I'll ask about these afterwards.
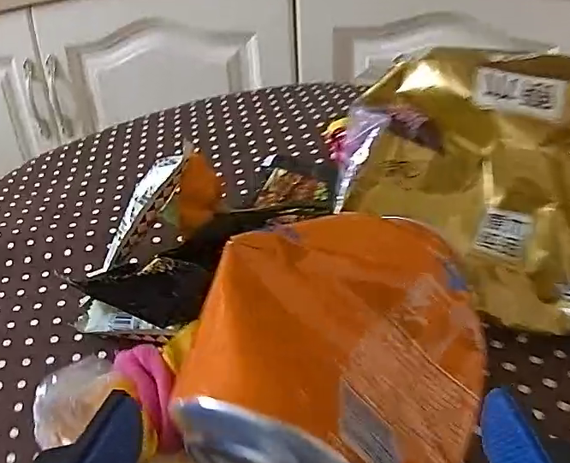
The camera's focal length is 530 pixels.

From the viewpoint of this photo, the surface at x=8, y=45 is 724 mm away.
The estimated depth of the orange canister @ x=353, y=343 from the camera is 123 mm.
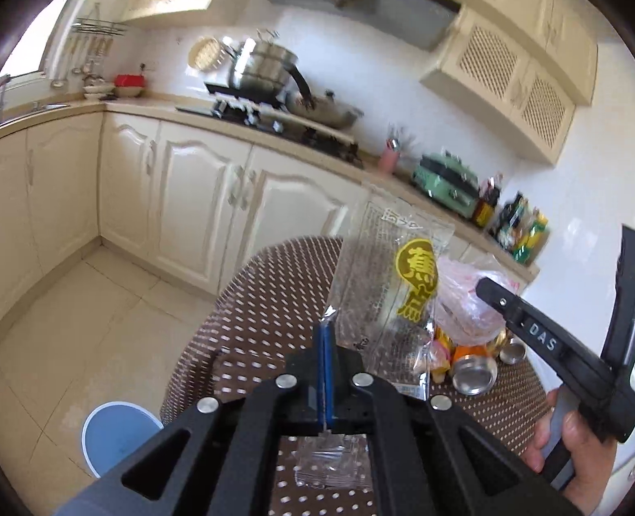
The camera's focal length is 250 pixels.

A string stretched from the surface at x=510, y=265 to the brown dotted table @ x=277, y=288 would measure 951 mm.
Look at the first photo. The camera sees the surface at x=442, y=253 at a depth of 156 mm.
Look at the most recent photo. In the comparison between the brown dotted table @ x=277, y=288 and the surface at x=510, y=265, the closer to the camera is the brown dotted table @ x=277, y=288.
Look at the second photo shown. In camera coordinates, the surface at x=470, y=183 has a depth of 772 mm.
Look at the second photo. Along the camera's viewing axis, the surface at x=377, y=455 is 48 mm out.
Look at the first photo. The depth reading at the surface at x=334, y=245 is 143 mm.
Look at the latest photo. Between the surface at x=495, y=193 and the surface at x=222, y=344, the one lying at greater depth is the surface at x=495, y=193.
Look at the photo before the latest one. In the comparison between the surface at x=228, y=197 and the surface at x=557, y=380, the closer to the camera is the surface at x=557, y=380.
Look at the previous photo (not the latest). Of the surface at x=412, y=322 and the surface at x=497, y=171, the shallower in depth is the surface at x=412, y=322.
